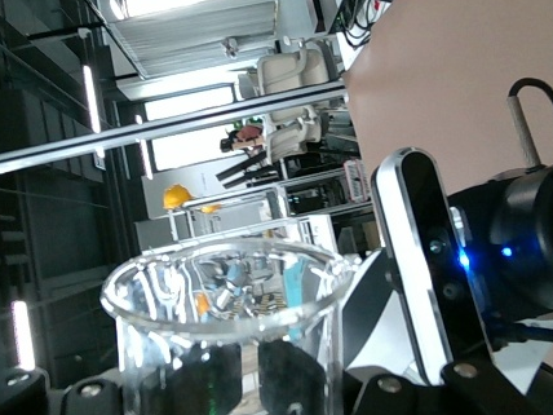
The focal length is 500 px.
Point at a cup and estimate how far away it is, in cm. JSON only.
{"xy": [229, 325], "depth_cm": 9.2}
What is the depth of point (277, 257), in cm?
13.1
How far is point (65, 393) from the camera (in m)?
0.106
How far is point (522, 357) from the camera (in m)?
0.267
